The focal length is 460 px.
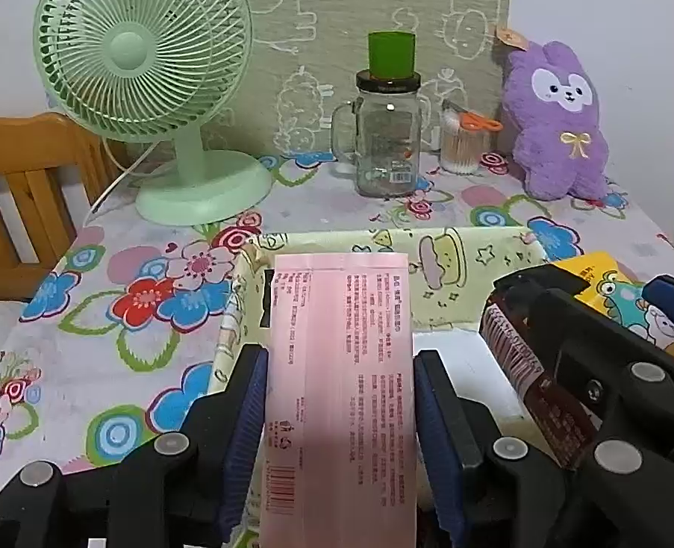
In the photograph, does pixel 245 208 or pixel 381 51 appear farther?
pixel 245 208

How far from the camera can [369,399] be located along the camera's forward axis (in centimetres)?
11.2

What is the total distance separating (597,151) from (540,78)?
0.119m

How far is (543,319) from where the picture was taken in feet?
0.370

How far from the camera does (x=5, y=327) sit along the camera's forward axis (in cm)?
48.0

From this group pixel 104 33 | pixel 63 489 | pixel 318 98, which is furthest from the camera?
pixel 318 98

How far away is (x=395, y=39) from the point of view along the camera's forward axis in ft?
1.445

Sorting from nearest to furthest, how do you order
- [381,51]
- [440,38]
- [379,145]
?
1. [381,51]
2. [379,145]
3. [440,38]

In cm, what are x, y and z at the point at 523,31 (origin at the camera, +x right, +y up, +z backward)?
(26.5, 33.7, -54.4)

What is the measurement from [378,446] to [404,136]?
1.424 feet

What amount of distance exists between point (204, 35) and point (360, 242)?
235 millimetres

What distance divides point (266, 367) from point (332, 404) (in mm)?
19

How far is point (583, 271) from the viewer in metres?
0.131

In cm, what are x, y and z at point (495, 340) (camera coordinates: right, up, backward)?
(4.9, -2.1, -13.5)

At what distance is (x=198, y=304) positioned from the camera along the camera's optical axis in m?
0.396

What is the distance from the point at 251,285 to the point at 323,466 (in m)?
0.183

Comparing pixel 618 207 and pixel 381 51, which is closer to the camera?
pixel 381 51

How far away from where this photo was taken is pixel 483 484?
0.072 meters

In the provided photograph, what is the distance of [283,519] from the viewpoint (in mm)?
102

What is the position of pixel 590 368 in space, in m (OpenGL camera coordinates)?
(0.054, -0.021, -0.087)

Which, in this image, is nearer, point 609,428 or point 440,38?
point 609,428

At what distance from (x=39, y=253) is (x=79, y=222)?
0.376 feet

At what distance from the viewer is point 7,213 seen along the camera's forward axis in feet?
2.242
